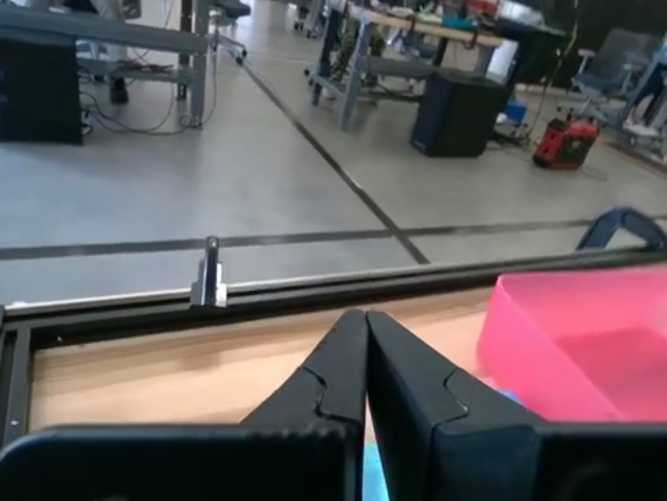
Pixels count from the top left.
What's the camera depth reading for the spot at pixel (626, 387)? Tell me briefly.
0.37m from the camera.
Which sits in front relative to the camera, the spot at pixel (499, 343) or the spot at pixel (506, 99)? Answer in a sentence.
The closer one is the spot at pixel (499, 343).
Tell me the distance between the spot at pixel (626, 387) and the spot at pixel (509, 66). Tell me briefly.
Close to 4.29m.
The spot at pixel (113, 117) nearer to the lens than the spot at pixel (448, 380)?
No
Less than 8m from the camera: is that where the spot at pixel (559, 88) is?
Yes
The spot at pixel (113, 117) and the spot at pixel (506, 99): distance? Tell me briefly.
Estimated: 2.86m.
